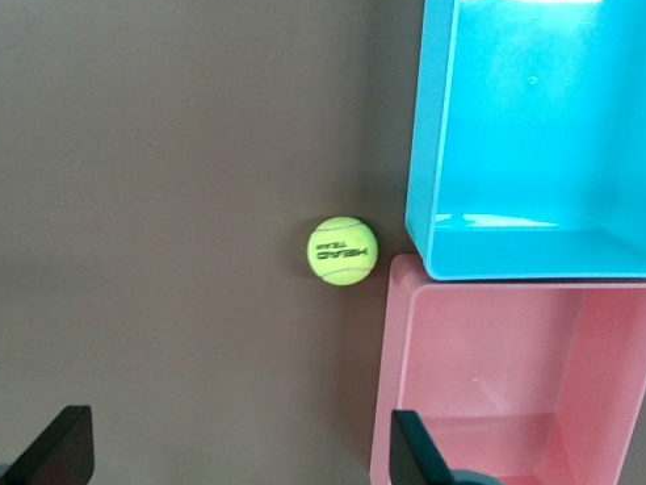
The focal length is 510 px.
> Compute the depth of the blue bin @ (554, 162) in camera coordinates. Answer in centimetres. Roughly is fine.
51 cm.
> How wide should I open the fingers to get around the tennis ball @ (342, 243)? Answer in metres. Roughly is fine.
0.07 m.
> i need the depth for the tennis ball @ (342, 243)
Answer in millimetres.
495 mm.
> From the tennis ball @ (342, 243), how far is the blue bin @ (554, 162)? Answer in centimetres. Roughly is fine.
23 cm.
